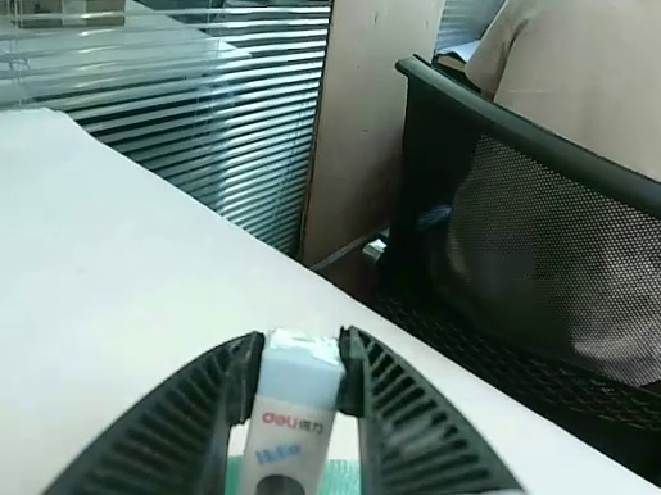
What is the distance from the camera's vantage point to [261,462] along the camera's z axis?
0.129 meters

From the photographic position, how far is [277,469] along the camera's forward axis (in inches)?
5.11

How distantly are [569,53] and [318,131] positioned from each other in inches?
21.84

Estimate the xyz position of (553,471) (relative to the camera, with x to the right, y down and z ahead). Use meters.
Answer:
(0.172, 0.172, 0.448)

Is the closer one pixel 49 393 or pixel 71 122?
pixel 49 393

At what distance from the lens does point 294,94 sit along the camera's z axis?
1182mm

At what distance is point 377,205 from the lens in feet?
4.988

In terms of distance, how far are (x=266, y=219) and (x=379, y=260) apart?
1.783 feet

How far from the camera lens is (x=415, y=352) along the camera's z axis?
0.527m

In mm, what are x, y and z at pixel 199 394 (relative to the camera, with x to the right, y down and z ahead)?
(-24, 27, 107)

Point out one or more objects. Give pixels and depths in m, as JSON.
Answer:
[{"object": "pale blue paper sleeve", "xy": [289, 454], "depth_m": 0.129}]

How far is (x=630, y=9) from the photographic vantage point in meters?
0.703

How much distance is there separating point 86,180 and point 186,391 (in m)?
0.584

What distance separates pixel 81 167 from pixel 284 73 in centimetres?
57.2

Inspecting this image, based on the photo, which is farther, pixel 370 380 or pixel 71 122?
pixel 71 122

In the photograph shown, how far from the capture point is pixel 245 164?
3.830ft

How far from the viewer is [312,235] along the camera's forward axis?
1391 mm

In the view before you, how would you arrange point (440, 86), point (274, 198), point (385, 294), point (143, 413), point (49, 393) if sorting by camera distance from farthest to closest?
point (274, 198) → point (385, 294) → point (440, 86) → point (49, 393) → point (143, 413)
